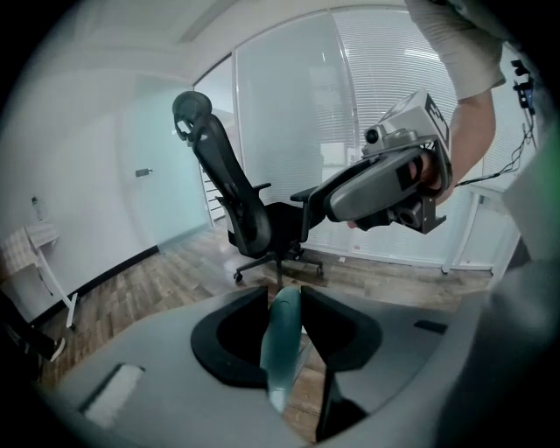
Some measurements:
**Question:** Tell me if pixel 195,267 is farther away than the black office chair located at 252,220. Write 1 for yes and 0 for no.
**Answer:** 1

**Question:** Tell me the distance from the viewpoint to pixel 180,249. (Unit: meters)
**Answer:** It's roughly 1.430 meters from the lens.

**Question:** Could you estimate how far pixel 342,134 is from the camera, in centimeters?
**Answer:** It's roughly 82.3 centimeters from the lens.

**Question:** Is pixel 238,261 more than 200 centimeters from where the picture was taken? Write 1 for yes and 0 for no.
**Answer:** 0

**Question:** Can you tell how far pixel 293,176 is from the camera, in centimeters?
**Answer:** It's about 112.5 centimeters away.

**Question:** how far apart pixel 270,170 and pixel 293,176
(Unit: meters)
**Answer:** Close to 0.242 meters.

